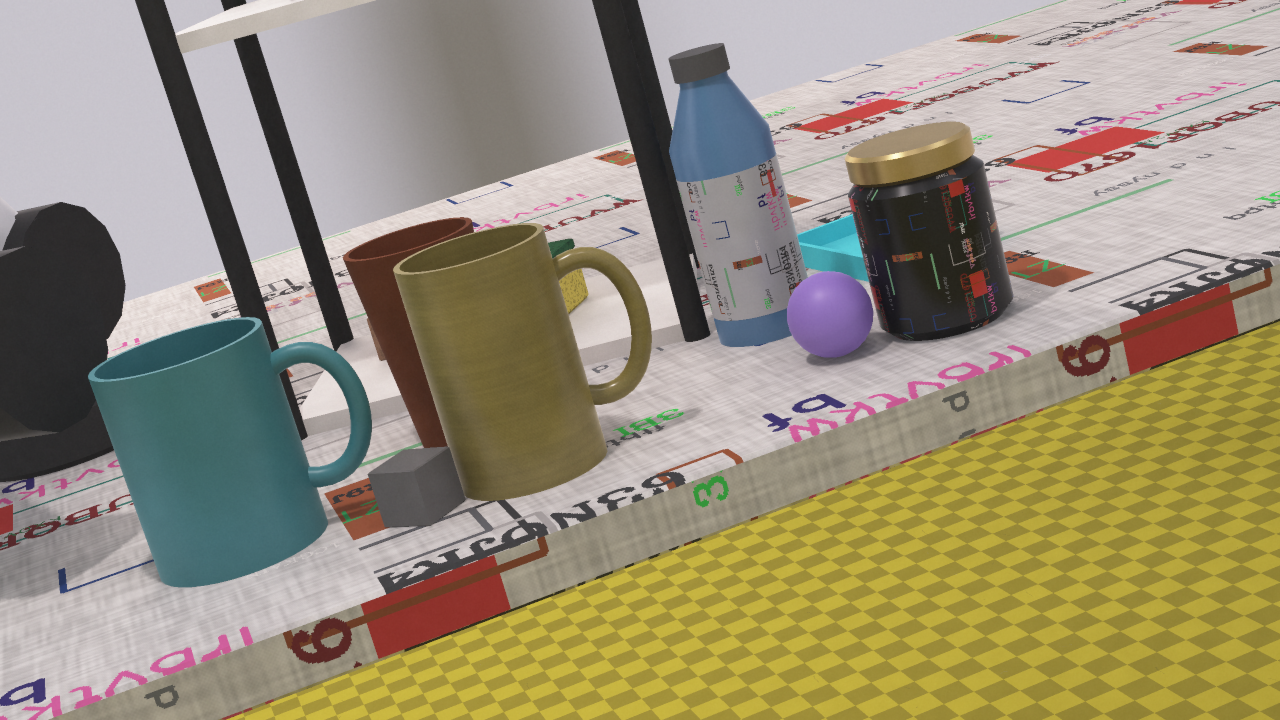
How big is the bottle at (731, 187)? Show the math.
Actual span: about 15.8 cm
Opposite edges: (695, 48), (772, 341)
Span in the image = sqrt((772 - 695)^2 + (341 - 48)^2) = 303 px
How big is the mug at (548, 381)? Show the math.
Actual span: about 12.6 cm
Opposite edges: (500, 226), (578, 476)
Span in the image = sqrt((578 - 500)^2 + (476 - 226)^2) = 262 px
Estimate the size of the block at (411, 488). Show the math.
Actual span: about 3.8 cm
Opposite edges: (376, 500), (457, 475)
Span in the image = sqrt((457 - 376)^2 + (500 - 475)^2) = 85 px
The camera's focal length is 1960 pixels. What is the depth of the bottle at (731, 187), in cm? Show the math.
Depth = focal length * actual span / span in the image = 1960 * 15.8 / 303 = 102.2 cm
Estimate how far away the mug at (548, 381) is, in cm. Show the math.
Depth = focal length * actual span / span in the image = 1960 * 12.6 / 262 = 94.3 cm
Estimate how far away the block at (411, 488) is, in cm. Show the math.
Depth = focal length * actual span / span in the image = 1960 * 3.8 / 85 = 87.6 cm
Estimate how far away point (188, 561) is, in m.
0.897
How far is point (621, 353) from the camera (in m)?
1.087
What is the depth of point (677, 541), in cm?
86.5
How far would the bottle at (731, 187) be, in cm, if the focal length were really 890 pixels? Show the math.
Depth = focal length * actual span / span in the image = 890 * 15.8 / 303 = 46.4 cm
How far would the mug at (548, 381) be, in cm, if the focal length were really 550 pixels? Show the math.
Depth = focal length * actual span / span in the image = 550 * 12.6 / 262 = 26.5 cm
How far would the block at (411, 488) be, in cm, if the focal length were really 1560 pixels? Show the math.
Depth = focal length * actual span / span in the image = 1560 * 3.8 / 85 = 69.7 cm
